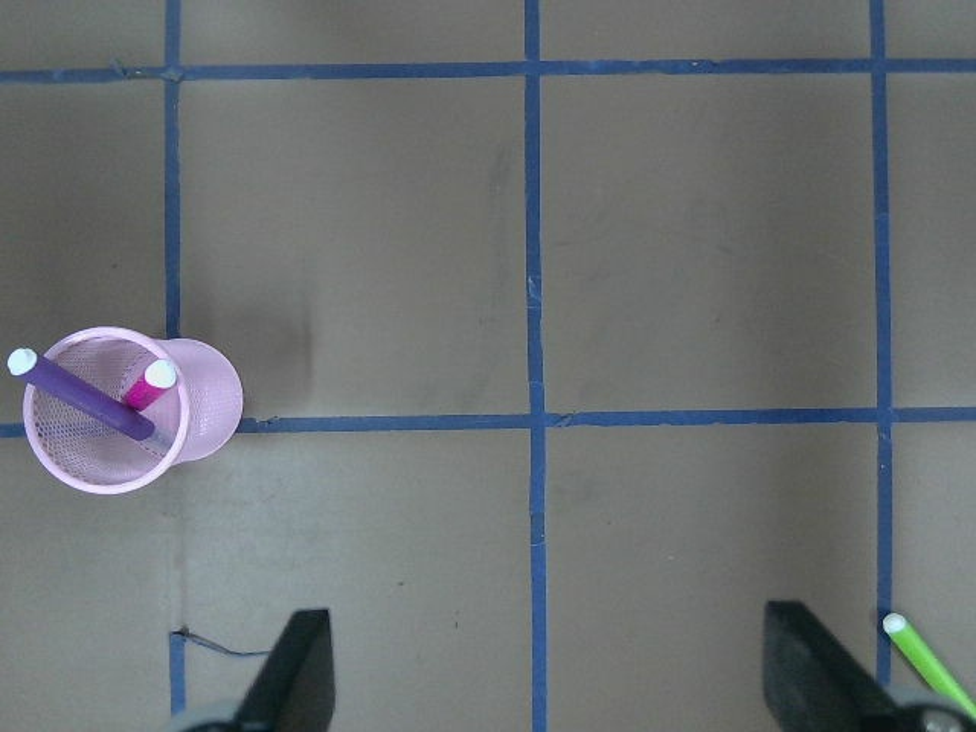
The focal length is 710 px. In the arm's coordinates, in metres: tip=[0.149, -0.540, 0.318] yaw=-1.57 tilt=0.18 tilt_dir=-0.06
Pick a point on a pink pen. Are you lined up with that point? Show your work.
Pink pen: pixel (157, 380)
Spot straight below the gripper: (506, 482)
Error right in the picture ≈ -0.181 m
Error up in the picture ≈ 0.068 m
Picture right, in the arm's axes = (cos(yaw), sin(yaw)) = (cos(-1.57), sin(-1.57)) = (0.001, -1.000)
Picture up, in the arm's axes = (-sin(yaw), cos(yaw)) = (1.000, 0.001)
Move = error right · picture right + error up · picture up = -0.181 · (0.001, -1.000) + 0.068 · (1.000, 0.001) = (0.068, 0.181) m
Target = tip + move = (0.149, -0.540) + (0.068, 0.181) = (0.217, -0.359) m
Distance to move = √(0.068² + 0.181²) = 0.193 m
Lined up (within 0.02 m)? 0.193 ≥ 0.02, so no
